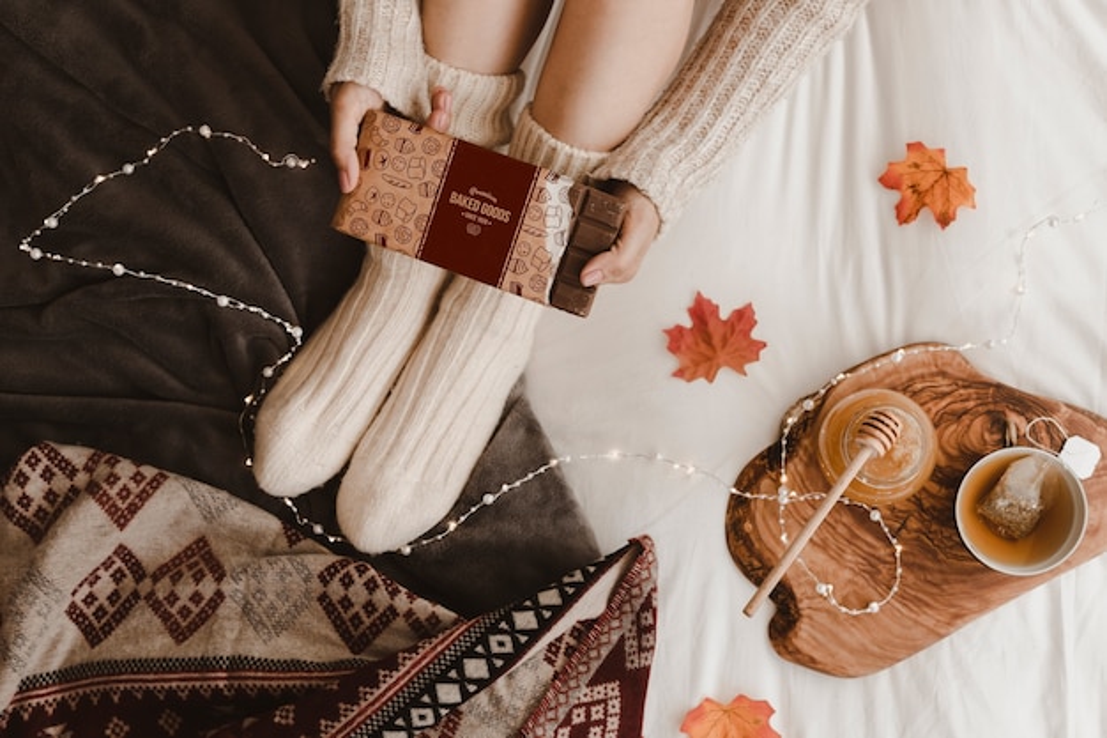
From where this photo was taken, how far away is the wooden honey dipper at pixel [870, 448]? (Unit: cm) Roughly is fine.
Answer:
94 cm.
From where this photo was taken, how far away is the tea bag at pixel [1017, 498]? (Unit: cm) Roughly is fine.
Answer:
95 cm.
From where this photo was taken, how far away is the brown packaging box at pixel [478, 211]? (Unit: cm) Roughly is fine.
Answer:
90 cm.
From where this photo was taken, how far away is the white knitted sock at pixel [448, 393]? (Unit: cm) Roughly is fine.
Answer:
100 cm.
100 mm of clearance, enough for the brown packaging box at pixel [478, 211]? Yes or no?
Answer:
Yes.
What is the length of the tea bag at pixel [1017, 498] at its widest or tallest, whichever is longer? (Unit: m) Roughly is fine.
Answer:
0.06 m.
